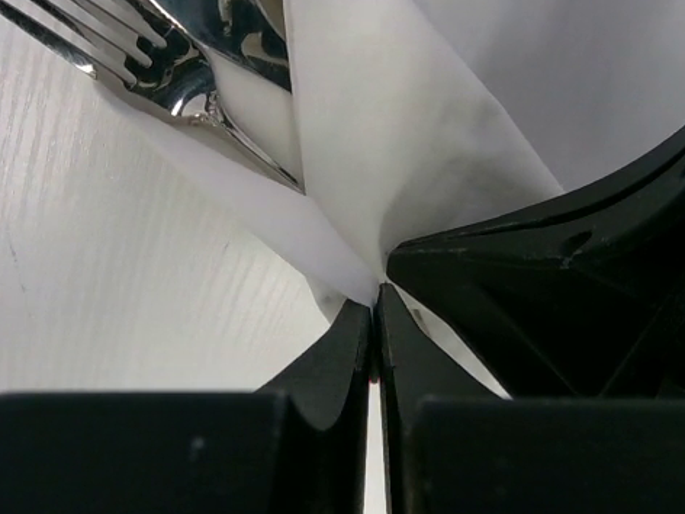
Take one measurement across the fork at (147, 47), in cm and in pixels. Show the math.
Actual size ≈ 2.7 cm
Endpoints: (116, 94), (166, 21)
Size in pixels = √((166 - 116)² + (94 - 21)²) = 88 px
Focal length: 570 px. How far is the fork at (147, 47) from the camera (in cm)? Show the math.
Distance from the camera = focal length × actual size / size in pixels = 570 × 2.7 / 88 = 17.5 cm
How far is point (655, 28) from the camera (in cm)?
19.6
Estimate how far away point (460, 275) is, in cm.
16.9
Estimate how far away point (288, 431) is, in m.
0.039
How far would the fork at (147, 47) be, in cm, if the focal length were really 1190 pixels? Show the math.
Distance from the camera = focal length × actual size / size in pixels = 1190 × 2.7 / 88 = 36.5 cm
